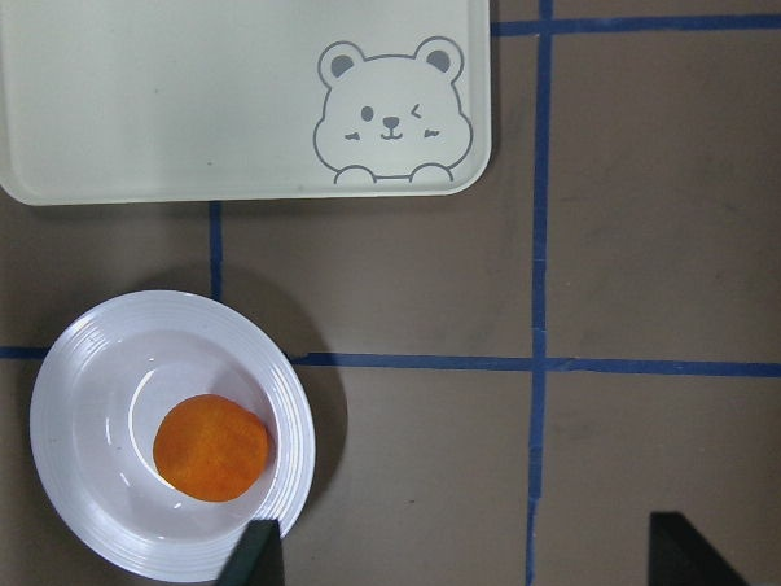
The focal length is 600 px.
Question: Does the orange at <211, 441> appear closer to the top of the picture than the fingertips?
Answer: yes

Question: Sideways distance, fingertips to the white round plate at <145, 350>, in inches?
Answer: left: 8.6

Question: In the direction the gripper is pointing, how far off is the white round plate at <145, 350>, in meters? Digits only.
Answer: 0.297

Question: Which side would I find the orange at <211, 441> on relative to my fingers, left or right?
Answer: left

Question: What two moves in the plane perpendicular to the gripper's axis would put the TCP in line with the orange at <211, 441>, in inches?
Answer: left: 6.4; down: 2.6

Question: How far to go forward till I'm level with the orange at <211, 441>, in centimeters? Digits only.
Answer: 27.1

